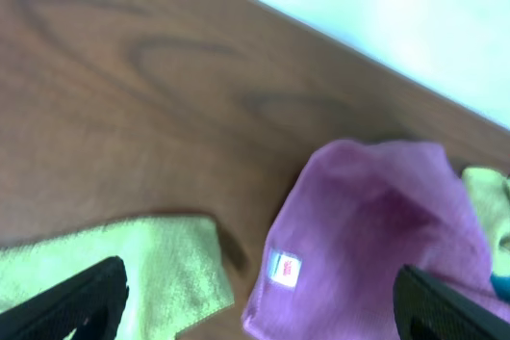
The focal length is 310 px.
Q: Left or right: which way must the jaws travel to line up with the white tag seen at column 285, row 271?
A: Right
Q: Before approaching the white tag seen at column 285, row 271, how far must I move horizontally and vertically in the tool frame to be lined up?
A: 19 mm right / 95 mm down
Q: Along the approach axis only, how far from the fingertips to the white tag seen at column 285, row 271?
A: Approx. 112 mm
